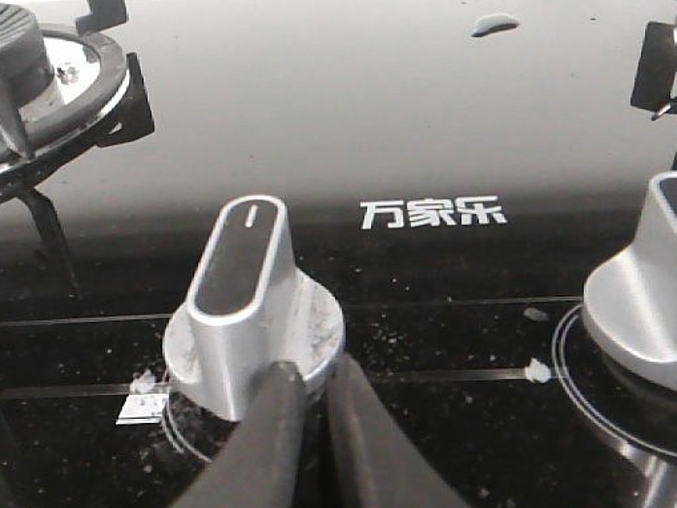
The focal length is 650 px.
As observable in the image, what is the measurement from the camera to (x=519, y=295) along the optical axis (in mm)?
189

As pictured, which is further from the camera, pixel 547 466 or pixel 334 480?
pixel 547 466

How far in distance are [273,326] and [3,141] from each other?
17.4 cm

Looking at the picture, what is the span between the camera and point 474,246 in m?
0.207

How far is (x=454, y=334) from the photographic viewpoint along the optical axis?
17.9 cm

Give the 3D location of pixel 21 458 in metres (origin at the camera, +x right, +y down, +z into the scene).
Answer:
(-0.075, 0.048, 0.156)

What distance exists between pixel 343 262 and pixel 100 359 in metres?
0.077

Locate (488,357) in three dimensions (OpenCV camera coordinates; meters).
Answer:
(0.038, 0.026, 0.171)

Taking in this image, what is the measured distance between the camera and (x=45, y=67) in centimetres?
30.9

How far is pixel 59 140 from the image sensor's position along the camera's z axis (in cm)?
27.3

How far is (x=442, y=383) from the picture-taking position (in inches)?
6.52

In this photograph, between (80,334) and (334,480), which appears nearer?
(334,480)

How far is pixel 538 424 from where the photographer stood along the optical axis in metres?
0.155

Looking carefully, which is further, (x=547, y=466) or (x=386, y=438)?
(x=547, y=466)

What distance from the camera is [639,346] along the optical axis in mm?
148

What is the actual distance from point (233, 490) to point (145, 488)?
0.289 ft

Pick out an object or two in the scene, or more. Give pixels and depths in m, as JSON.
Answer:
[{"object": "silver knob", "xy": [249, 295], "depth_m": 0.139}]

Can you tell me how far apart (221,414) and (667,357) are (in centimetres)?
9.6
